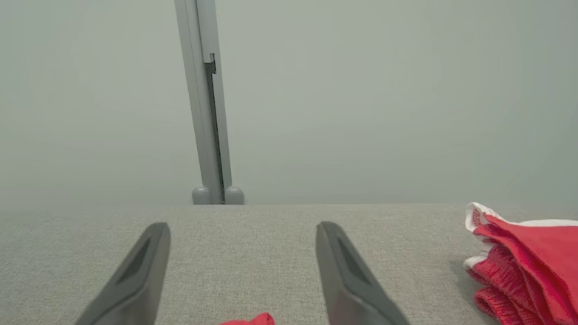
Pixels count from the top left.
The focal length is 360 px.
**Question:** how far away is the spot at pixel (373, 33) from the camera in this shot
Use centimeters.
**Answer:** I'd say 64.3 cm.

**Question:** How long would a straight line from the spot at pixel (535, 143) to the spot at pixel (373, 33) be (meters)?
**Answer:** Looks like 0.351 m.

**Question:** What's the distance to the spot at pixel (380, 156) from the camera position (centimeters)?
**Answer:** Somewhere near 72.0 cm.

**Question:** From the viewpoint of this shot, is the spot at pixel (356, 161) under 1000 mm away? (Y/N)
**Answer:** Y

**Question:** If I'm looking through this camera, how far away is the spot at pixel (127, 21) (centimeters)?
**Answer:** Roughly 64.1 cm from the viewpoint.

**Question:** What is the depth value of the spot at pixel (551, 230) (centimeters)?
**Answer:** Maybe 28.8 cm.

